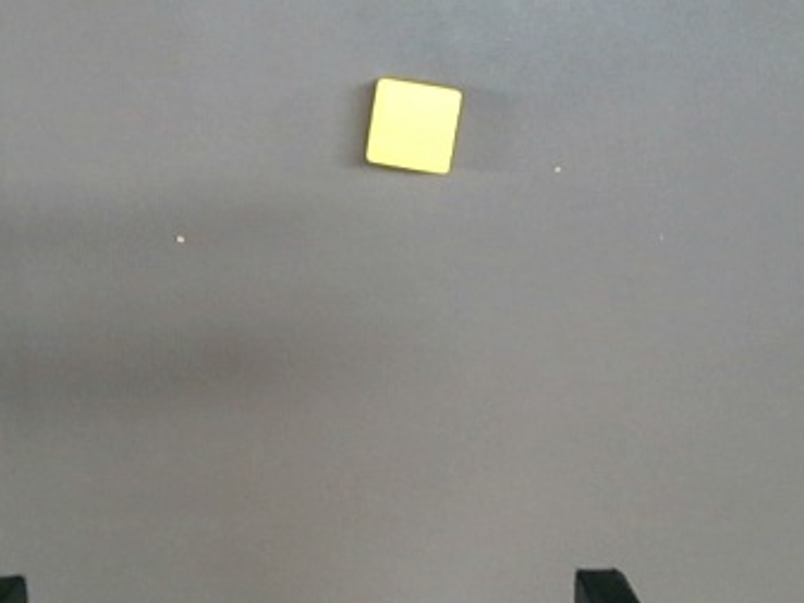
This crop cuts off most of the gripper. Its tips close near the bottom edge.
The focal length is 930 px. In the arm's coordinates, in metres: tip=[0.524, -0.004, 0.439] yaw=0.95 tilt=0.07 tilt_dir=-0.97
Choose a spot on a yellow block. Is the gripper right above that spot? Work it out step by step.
Yellow block: pixel (415, 118)
Spot straight below the gripper: (357, 222)
Offset right in the image ~ 0.036 m
Offset up in the image ~ 0.068 m
Image right, in the arm's axes = (cos(yaw), sin(yaw)) = (cos(0.95), sin(0.95)) = (0.582, 0.813)
Image up, in the arm's axes = (-sin(yaw), cos(yaw)) = (-0.813, 0.582)
Move = offset right * image right + offset up * image up = 0.036 * (0.582, 0.813) + 0.068 * (-0.813, 0.582) = (-0.034, 0.069) m
Goal = tip + move = (0.524, -0.004) + (-0.034, 0.069) = (0.490, 0.065) m
Distance to move = sqrt((-0.034)**2 + 0.069**2) = 0.077 m
Lined up (within 0.02 m)? 0.077 >= 0.02, so no
